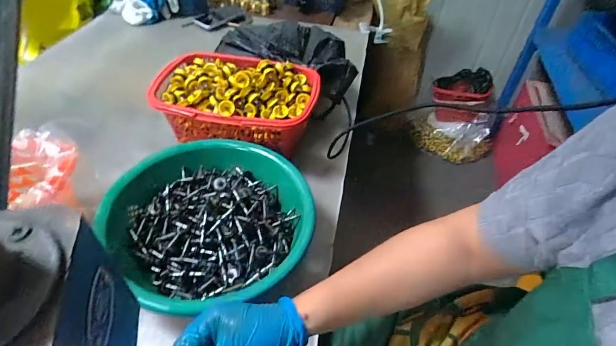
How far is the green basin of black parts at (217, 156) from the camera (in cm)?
51.6
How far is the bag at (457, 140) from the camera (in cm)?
154.8
